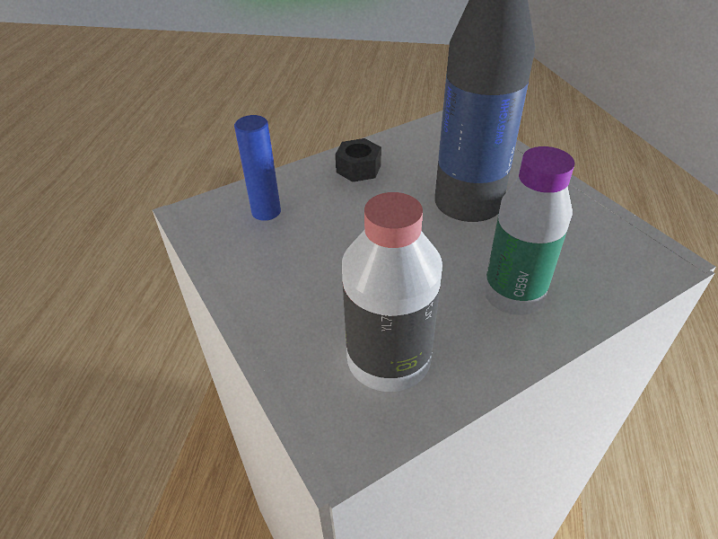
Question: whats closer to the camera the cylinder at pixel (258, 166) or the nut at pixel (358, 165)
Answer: cylinder

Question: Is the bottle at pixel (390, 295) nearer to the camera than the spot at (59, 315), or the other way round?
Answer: bottle at pixel (390, 295)

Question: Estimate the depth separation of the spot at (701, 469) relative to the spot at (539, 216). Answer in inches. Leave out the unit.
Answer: 57.6

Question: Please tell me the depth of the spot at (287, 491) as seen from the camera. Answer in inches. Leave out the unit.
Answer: 16.1

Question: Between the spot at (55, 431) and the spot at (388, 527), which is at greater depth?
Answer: spot at (55, 431)

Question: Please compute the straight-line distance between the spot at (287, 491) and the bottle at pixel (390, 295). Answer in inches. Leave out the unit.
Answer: 8.0

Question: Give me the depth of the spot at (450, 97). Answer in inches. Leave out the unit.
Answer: 16.1

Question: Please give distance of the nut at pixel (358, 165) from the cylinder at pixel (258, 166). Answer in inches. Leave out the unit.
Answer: 4.1

